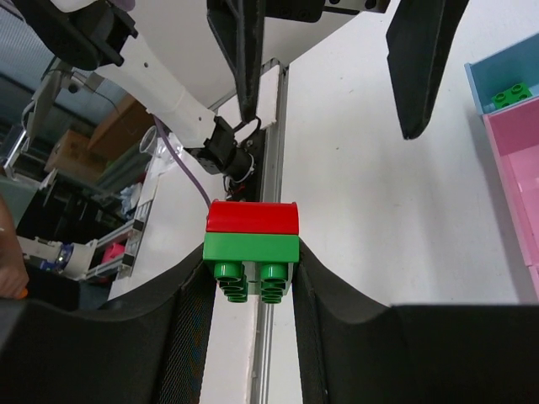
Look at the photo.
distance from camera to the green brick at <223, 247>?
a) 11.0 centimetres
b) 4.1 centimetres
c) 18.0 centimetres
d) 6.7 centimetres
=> a
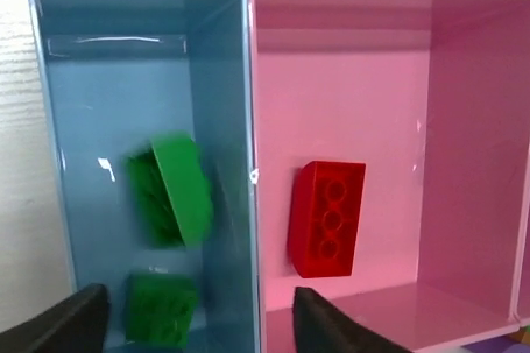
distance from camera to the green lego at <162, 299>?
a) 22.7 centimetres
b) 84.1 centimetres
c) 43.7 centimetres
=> a
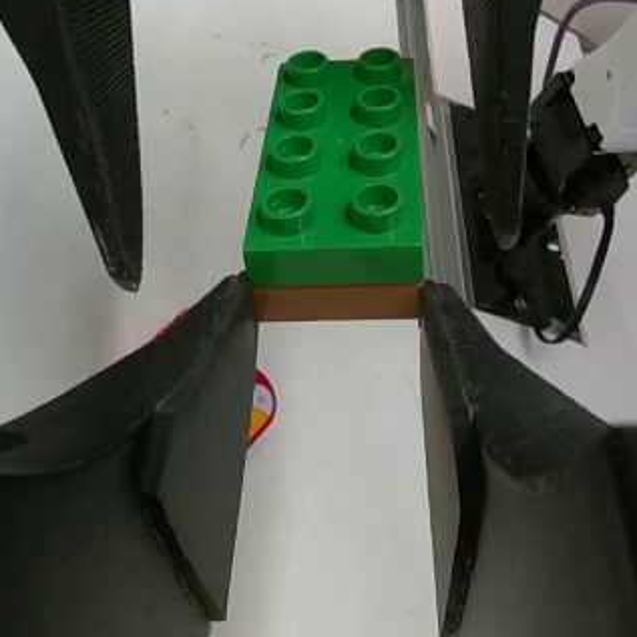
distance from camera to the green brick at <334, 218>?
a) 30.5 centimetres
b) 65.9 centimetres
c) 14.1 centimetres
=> c
